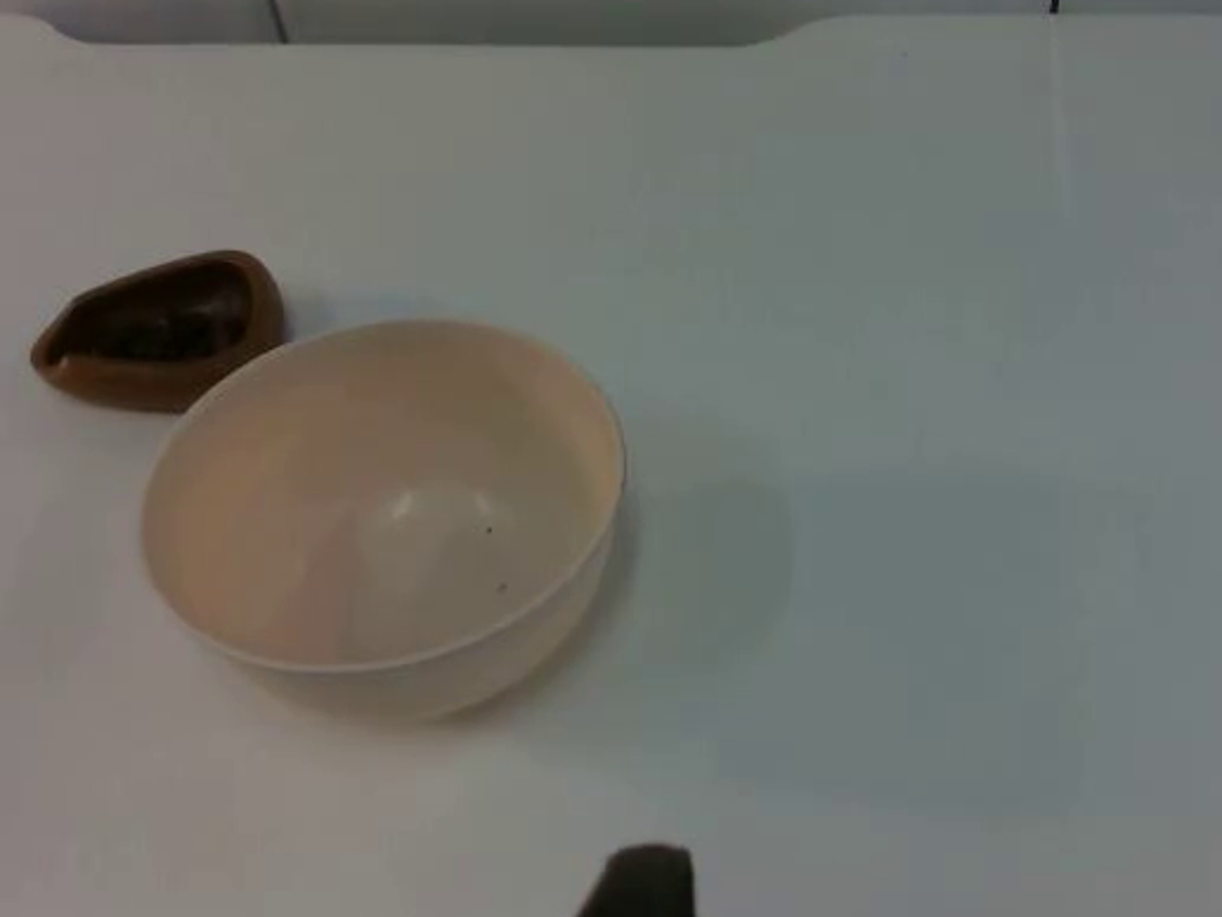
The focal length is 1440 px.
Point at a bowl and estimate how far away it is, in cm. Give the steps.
Pixel: (377, 516)
Edge pixels: (181, 421), (601, 581)
Size in the image = √((601 - 181)² + (581 - 421)²) = 449 px
Real size ≈ 14.3 cm
Distance = focal length · real size / size in the image = 1440 · 14.3 / 449 = 45.9 cm
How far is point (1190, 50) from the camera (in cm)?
69.5
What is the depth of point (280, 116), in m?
0.689
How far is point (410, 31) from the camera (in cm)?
75.3
